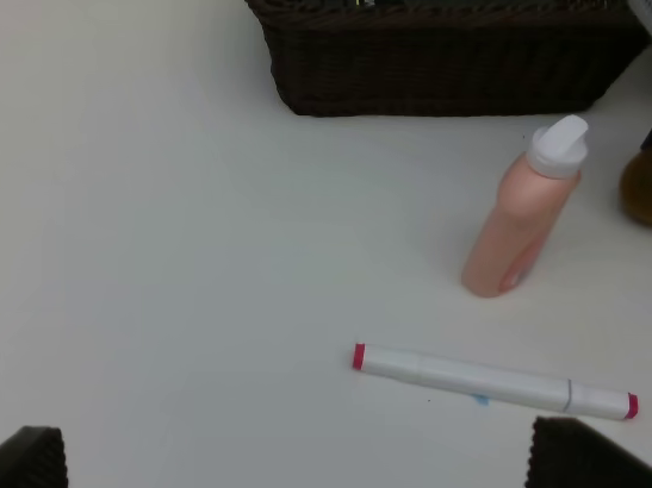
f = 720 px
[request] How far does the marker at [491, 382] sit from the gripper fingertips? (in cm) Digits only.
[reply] 30.9
